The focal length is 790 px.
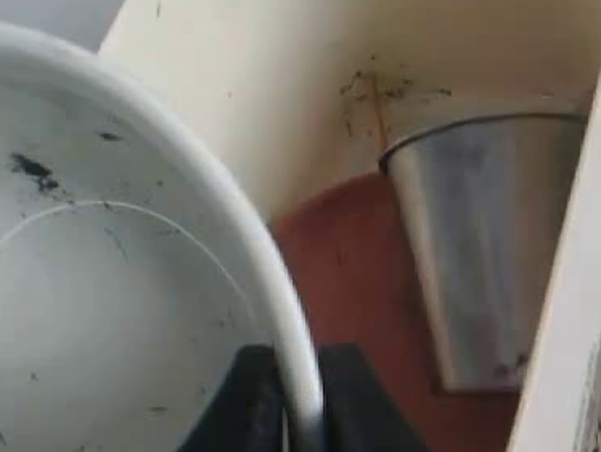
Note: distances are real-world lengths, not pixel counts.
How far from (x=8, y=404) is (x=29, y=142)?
0.051m

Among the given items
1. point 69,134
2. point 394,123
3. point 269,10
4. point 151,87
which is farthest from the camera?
point 394,123

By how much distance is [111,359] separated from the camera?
0.151m

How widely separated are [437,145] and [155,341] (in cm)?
14.2

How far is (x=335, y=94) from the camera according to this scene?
1.232 feet

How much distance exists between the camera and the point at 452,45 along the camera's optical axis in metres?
0.344

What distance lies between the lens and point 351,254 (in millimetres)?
315

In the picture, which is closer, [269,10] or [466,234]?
[466,234]

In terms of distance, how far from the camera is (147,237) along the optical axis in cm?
14.7

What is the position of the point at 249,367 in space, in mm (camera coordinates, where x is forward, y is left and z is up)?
(108, 7, -19)

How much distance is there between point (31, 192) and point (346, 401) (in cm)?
7.8

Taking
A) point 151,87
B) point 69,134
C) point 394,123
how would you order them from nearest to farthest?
point 69,134
point 151,87
point 394,123

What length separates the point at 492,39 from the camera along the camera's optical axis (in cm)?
33.0

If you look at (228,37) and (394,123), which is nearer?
(228,37)

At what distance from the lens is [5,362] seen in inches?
5.97

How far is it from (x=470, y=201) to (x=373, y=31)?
0.417ft

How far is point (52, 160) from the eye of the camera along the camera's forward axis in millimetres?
141

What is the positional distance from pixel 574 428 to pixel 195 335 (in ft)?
0.296

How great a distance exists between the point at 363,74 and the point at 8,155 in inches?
10.06

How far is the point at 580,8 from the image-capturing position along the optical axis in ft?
0.952

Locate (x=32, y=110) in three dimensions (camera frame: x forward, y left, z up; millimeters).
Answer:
(132, 45, 19)

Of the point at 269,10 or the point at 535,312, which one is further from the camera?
the point at 269,10

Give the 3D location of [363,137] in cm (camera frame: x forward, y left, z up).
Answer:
(38.7, -3.1, 4.3)
